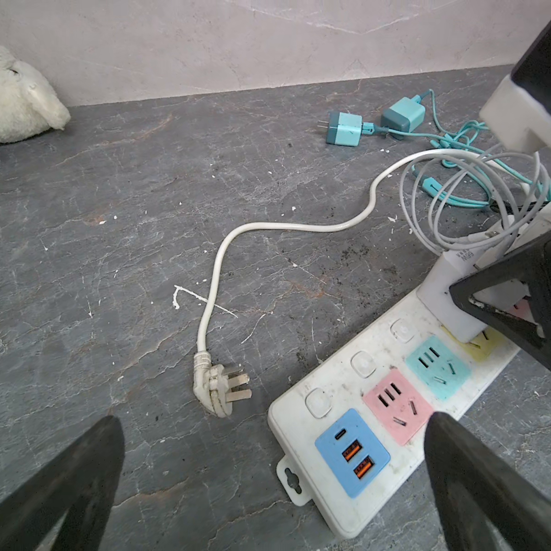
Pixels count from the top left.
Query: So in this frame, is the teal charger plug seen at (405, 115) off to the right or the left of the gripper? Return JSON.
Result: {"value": "right"}
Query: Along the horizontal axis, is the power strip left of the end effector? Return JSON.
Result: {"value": false}
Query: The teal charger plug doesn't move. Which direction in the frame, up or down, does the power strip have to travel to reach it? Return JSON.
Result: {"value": "up"}
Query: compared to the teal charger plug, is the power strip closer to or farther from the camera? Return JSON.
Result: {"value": "closer"}
